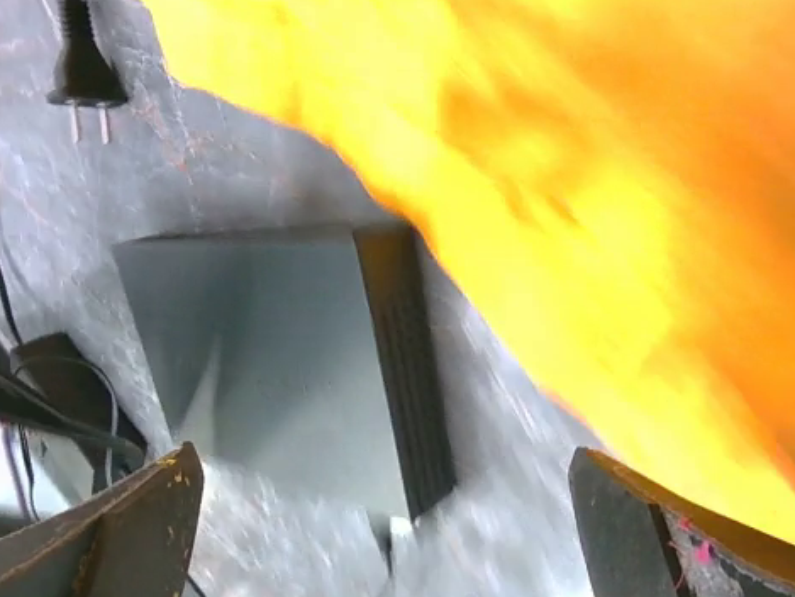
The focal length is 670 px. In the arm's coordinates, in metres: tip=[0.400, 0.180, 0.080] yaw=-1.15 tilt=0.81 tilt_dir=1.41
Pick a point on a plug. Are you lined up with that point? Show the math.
Plug: at (85, 78)
Spot straight below the gripper: (530, 374)
Gap right in the image: about -0.210 m
Gap up in the image: about 0.076 m
Image right, in the arm's axes = (cos(yaw), sin(yaw)) = (cos(-1.15), sin(-1.15)) = (0.408, -0.913)
Image up, in the arm's axes = (-sin(yaw), cos(yaw)) = (0.913, 0.408)
Move = gap right * image right + gap up * image up = -0.210 * (0.408, -0.913) + 0.076 * (0.913, 0.408) = (-0.016, 0.223) m
Target = tip + move = (0.400, 0.180) + (-0.016, 0.223) = (0.384, 0.403) m
Distance to move = sqrt((-0.016)^2 + 0.223^2) = 0.224 m
Lined up (within 0.02 m)? 0.224 >= 0.02, so no
